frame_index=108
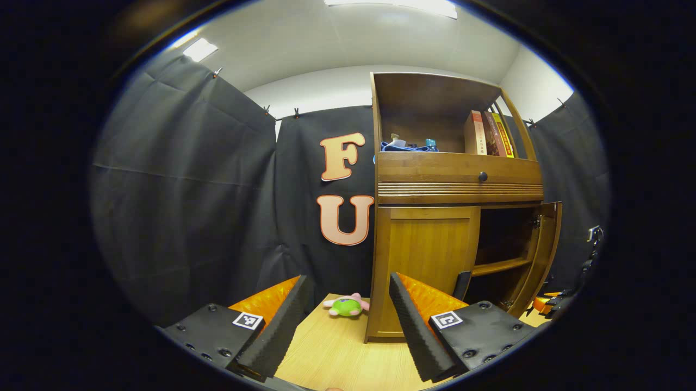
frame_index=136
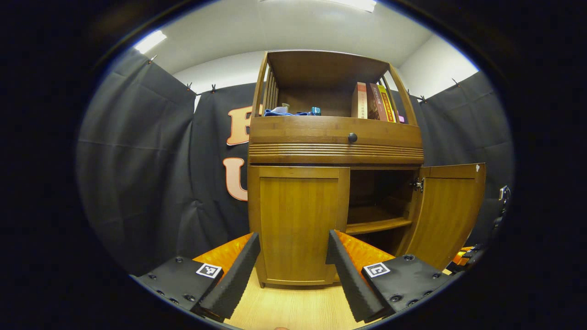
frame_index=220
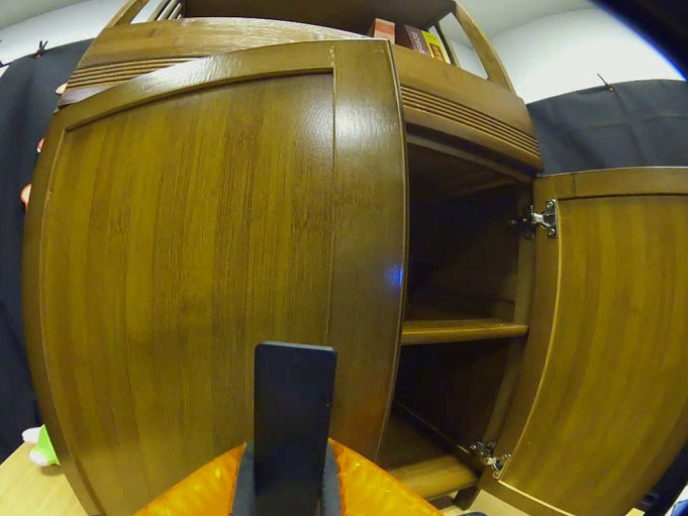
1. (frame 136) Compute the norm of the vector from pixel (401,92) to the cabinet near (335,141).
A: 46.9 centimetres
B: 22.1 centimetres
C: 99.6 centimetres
A
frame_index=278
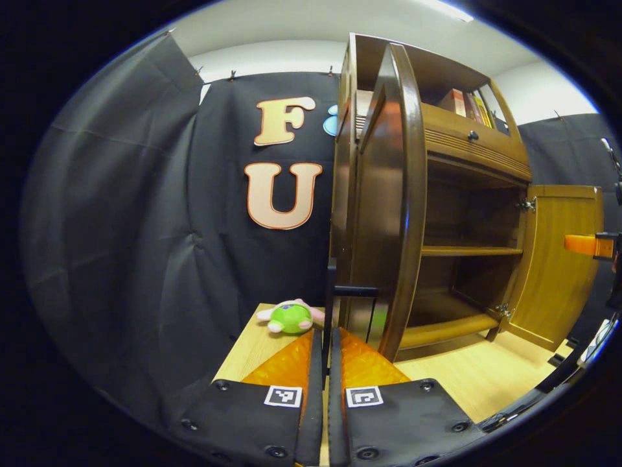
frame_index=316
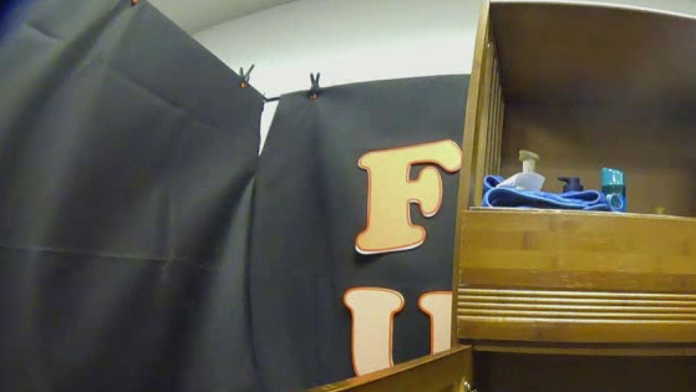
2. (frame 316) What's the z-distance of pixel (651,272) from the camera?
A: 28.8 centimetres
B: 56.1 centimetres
A
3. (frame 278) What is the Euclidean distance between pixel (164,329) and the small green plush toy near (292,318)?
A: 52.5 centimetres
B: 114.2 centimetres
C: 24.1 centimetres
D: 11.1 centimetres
A
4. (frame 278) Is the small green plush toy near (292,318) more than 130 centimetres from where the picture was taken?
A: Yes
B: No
B
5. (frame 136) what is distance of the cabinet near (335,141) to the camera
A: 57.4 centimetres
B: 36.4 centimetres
B
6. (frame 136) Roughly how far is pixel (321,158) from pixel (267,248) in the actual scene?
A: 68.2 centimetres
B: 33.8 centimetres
B
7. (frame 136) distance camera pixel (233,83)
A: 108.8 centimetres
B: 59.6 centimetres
A
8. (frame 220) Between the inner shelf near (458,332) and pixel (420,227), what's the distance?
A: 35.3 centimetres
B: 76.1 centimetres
A
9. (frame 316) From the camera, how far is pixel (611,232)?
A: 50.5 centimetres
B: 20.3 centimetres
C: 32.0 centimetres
C
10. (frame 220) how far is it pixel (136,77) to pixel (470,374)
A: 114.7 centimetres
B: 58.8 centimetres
B
